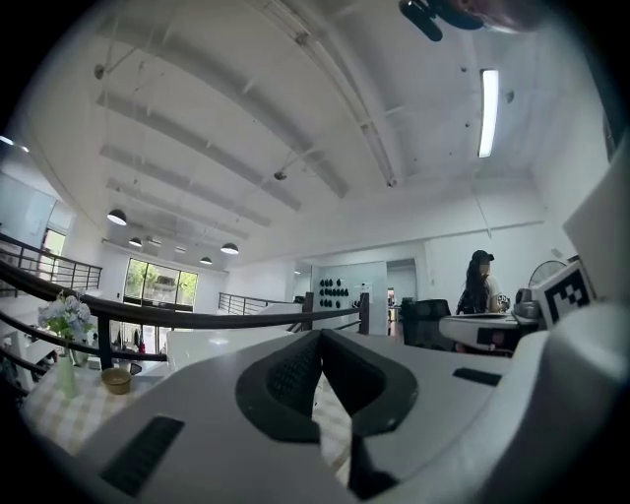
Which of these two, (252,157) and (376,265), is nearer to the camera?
(252,157)

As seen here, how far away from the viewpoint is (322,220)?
359.4cm

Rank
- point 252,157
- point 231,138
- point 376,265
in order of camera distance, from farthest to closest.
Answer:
point 376,265 → point 252,157 → point 231,138

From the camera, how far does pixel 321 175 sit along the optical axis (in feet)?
8.868

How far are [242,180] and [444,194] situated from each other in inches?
164.66

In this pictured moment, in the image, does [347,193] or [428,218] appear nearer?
[428,218]

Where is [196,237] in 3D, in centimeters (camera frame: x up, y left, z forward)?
(66.0, 504.6, 512.6)

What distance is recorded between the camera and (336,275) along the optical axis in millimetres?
5227

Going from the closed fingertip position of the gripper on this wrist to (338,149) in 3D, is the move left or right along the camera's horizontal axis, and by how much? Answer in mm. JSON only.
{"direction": "right", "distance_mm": 338}

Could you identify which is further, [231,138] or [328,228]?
[328,228]

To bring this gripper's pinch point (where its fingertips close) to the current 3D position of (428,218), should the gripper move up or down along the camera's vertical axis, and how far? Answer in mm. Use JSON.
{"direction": "up", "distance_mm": 667}

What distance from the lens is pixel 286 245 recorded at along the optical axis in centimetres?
412.0

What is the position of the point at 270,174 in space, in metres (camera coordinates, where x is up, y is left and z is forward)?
(1.745, 1.055, 2.962)

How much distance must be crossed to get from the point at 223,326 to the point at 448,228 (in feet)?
9.948

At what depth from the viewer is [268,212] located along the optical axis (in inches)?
169.46

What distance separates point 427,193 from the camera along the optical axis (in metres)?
2.258

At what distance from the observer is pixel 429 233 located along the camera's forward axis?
2104 mm

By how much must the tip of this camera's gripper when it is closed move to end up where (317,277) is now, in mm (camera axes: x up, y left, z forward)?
(-841, 29, 5448)

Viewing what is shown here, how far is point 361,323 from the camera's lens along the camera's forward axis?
7.605 feet

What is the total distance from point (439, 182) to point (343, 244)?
227.8cm

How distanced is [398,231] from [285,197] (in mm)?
2771

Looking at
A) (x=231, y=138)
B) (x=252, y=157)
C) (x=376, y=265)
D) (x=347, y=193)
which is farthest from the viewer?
(x=376, y=265)

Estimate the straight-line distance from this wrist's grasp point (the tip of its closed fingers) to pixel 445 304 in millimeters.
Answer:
1366

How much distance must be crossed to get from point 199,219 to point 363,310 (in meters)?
5.404

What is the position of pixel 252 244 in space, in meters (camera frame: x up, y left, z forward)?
(0.335, 2.443, 5.251)

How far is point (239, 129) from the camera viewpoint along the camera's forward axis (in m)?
1.885

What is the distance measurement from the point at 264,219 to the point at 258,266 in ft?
5.575
